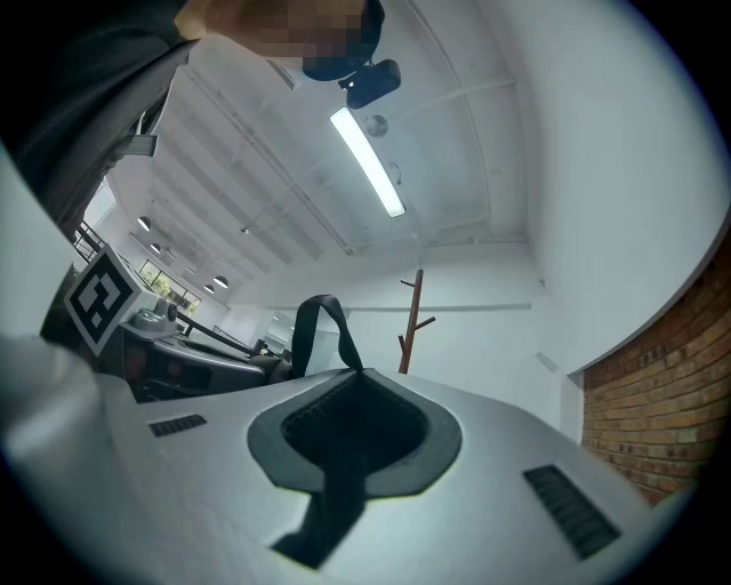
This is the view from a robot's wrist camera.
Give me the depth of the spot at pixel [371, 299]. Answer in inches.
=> Around 97.7 in.
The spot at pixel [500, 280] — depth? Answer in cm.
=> About 159.8 cm.
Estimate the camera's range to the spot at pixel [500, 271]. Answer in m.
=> 1.645 m from the camera.
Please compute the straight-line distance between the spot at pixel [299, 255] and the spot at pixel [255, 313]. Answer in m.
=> ~2.300 m
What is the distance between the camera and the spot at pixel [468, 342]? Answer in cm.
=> About 151.8 cm from the camera.
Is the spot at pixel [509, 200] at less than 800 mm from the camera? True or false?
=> False.
